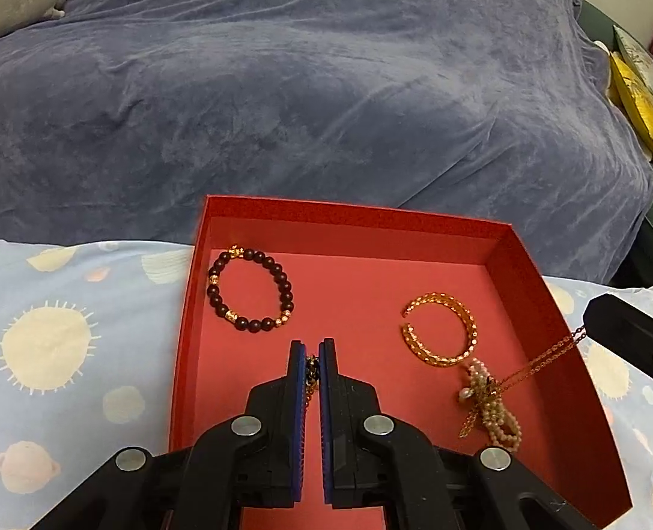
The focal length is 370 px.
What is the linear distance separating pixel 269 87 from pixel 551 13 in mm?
1171

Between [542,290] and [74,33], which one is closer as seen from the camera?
[542,290]

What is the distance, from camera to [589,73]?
96.6cm

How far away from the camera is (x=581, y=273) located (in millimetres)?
842

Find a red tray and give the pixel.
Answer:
(351,223)

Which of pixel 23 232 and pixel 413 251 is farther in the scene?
pixel 23 232

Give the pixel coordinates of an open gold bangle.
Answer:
(440, 332)

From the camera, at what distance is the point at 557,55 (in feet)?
3.025

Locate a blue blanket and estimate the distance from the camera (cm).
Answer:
(284, 56), 59.4 cm

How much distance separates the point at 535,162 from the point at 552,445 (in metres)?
0.677

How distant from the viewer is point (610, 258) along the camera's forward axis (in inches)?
33.51

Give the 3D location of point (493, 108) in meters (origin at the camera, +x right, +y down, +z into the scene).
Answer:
(0.360, -0.332, 0.691)

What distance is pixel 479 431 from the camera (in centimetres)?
20.4

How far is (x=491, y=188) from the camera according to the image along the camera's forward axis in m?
0.712

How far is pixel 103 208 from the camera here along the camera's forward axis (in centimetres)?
63.3

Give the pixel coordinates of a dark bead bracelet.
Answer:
(250, 290)

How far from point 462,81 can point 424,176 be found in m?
0.285

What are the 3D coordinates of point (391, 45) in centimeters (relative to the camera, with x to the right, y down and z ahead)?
(16.1, -52.7, 77.5)

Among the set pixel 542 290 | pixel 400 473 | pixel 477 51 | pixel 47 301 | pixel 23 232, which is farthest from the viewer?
pixel 477 51

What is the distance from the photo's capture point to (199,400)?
0.187m

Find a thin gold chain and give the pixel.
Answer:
[543, 360]

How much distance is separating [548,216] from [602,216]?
0.737 ft
